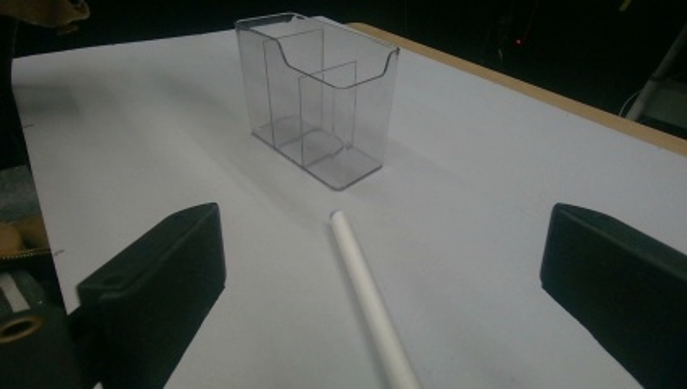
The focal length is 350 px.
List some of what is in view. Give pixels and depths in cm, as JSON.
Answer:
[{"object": "thin white cylindrical stick", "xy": [368, 310], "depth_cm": 19.4}]

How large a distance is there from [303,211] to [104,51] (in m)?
0.441

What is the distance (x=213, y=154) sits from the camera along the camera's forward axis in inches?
12.34

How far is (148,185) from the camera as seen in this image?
27.5cm

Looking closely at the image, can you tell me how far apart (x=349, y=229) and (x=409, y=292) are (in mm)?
56

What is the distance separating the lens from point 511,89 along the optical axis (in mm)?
467

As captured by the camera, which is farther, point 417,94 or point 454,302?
point 417,94

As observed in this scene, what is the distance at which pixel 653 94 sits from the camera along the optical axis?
1.378 m

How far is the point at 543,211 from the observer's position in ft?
0.919

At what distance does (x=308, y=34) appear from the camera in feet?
0.953

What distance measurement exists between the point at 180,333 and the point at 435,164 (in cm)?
28.7

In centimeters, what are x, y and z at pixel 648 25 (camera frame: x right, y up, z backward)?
(119.7, 66.2, -137.2)

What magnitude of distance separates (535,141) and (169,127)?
1.223 feet

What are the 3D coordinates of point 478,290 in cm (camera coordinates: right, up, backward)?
(8.4, -6.0, -21.7)

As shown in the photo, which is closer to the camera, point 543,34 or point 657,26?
point 657,26

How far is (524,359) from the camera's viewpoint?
0.185m

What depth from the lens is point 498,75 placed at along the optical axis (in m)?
0.561

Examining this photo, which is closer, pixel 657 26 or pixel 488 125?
pixel 488 125
